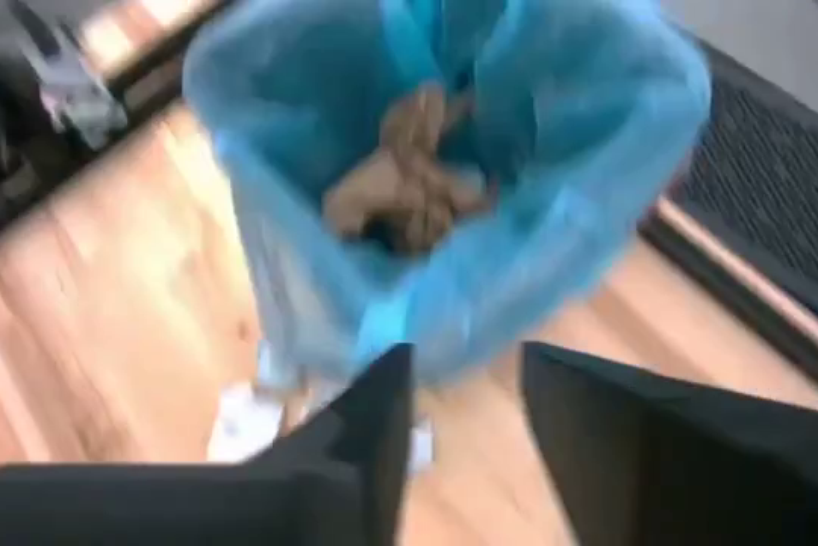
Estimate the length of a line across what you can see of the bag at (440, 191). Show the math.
Real size: about 19.8 cm
Edge pixels: (234, 191), (659, 191)
Size in pixels = 659 - 234 = 425 px
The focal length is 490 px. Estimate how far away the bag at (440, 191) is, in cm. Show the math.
Depth = focal length * real size / size in pixels = 490 * 19.8 / 425 = 22.8 cm
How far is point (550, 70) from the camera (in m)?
0.258
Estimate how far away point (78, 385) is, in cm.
45.8
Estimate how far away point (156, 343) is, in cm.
46.2
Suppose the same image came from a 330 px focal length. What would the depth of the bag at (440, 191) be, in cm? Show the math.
Depth = focal length * real size / size in pixels = 330 * 19.8 / 425 = 15.4 cm
